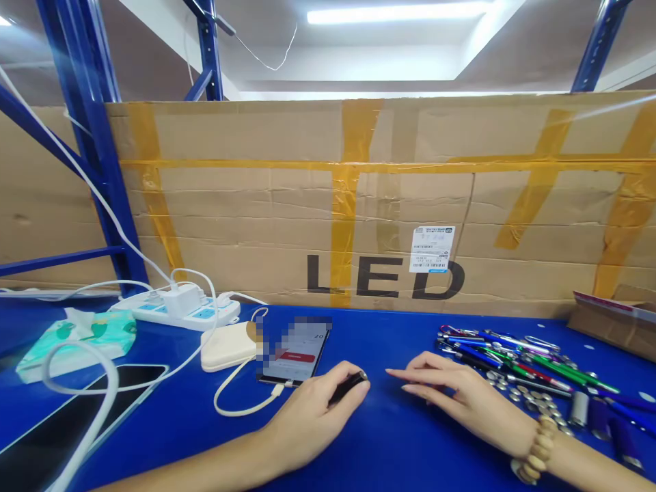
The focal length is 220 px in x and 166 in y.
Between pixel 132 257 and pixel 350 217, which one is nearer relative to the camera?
pixel 350 217

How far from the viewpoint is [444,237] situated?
41.7 centimetres

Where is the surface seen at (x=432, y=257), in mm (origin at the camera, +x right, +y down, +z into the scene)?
(215, 32, 435)

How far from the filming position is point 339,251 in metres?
0.453

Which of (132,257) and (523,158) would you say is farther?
(132,257)

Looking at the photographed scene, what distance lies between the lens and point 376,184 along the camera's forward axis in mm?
398

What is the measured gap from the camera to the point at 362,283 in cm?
47.2

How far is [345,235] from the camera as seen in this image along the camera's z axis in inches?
17.17

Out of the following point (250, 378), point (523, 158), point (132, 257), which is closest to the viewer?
point (250, 378)

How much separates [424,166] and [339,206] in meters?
0.178

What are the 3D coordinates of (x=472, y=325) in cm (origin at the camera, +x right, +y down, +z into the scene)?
(28.6, 20.9, 41.6)

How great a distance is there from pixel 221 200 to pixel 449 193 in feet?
1.423

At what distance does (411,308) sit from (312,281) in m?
0.237

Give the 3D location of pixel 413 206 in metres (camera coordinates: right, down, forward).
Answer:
(0.160, -0.098, 0.399)

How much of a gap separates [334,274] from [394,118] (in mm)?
400

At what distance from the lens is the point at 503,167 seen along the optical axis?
1.205 ft

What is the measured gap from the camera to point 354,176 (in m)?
0.399

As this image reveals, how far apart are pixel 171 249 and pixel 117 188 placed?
0.179m

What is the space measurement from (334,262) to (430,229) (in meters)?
0.211

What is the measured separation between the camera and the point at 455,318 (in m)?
0.449

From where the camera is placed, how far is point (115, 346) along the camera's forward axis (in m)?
0.329

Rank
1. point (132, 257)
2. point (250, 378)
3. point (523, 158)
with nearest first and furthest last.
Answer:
point (250, 378), point (523, 158), point (132, 257)

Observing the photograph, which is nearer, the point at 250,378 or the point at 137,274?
the point at 250,378
